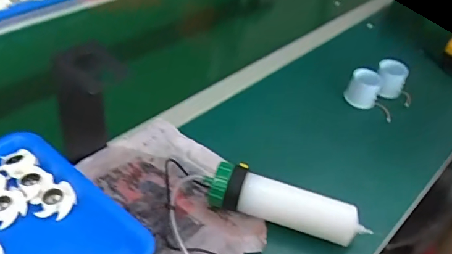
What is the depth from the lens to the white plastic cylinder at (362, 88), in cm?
76.0
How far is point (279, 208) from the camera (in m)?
0.512
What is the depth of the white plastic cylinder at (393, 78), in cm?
76.8
